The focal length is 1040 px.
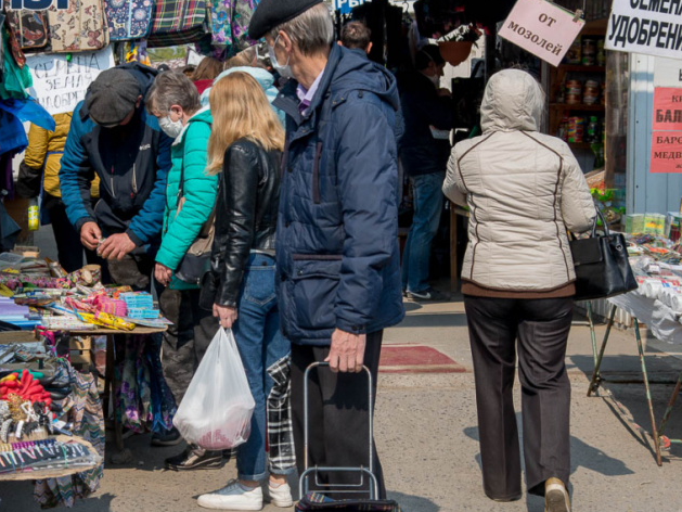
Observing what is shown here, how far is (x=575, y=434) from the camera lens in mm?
5714

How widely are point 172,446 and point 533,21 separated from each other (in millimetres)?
3151

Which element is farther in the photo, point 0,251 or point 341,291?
point 0,251

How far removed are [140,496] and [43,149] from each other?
3017 mm

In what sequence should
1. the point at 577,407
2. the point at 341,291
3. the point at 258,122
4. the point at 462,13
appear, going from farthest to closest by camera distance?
the point at 462,13 > the point at 577,407 > the point at 258,122 > the point at 341,291

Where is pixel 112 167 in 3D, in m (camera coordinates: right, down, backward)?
(-1.22, -0.47, -5.50)

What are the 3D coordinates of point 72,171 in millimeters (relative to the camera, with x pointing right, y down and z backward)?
(-1476, -461, -5655)

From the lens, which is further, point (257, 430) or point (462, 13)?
point (462, 13)

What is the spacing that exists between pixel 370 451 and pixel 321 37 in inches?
53.2

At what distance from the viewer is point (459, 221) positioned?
10721mm

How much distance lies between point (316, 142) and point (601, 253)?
5.26 ft

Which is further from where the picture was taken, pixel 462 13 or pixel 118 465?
pixel 462 13

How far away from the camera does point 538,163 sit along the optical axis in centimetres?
432

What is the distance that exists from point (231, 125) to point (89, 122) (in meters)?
1.51

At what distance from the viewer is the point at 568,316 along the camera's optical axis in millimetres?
4453

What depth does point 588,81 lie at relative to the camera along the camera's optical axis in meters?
9.17

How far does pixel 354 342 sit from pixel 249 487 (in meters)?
1.55

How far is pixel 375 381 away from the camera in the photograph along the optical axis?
3538 millimetres

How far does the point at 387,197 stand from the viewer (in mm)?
3268

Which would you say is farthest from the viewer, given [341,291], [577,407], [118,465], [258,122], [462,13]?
[462,13]

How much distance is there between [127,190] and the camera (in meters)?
5.47

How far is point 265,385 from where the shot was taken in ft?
14.9

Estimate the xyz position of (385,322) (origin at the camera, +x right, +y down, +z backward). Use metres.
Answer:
(0.15, 0.22, -3.47)
